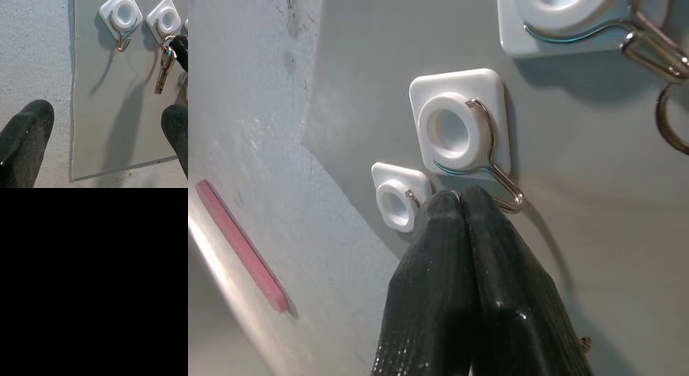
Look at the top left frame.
what depth is the point at (x=29, y=57) at
Report lengths in mm.
181 mm
please estimate depth for the keys near (x=162, y=72)
Report lengths in mm.
223 mm
checking depth order, the point at (x=146, y=108) or the point at (x=175, y=179) nearer the camera?
the point at (x=146, y=108)
Please report the distance between the lens and the point at (x=154, y=87). Report lengths in mm.
240 mm
